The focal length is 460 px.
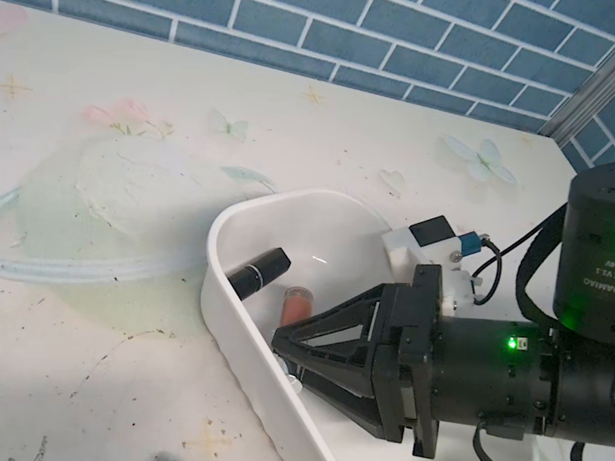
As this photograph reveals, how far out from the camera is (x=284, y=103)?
0.558 m

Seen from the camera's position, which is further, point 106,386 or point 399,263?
point 399,263

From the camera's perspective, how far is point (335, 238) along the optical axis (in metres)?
0.403

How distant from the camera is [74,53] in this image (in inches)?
17.78

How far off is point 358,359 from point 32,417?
0.630 feet

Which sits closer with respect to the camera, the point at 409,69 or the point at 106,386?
the point at 106,386

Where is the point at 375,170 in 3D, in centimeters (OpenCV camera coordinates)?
(7.3, -5.7, 56.0)

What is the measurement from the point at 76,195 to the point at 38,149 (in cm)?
5.0

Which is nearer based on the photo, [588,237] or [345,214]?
[588,237]

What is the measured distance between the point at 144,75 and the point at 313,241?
9.42 inches

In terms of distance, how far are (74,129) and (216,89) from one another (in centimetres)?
16.9

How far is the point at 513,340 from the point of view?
242 millimetres

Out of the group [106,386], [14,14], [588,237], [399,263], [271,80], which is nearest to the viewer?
[588,237]

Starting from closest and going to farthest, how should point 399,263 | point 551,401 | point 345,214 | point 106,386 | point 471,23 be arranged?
point 551,401, point 106,386, point 399,263, point 345,214, point 471,23

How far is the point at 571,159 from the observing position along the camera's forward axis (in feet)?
2.764

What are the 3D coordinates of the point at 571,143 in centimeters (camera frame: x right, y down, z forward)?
(41.9, -11.9, 84.4)

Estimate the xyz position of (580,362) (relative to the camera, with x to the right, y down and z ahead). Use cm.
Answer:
(12.6, 6.0, 22.7)

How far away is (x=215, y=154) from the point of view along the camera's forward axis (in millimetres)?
453

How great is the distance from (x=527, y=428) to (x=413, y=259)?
0.117 m

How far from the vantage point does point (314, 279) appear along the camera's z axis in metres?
0.406

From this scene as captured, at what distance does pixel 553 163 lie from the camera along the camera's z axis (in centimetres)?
78.2

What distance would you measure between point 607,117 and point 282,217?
0.655 meters

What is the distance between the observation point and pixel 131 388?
27.7cm
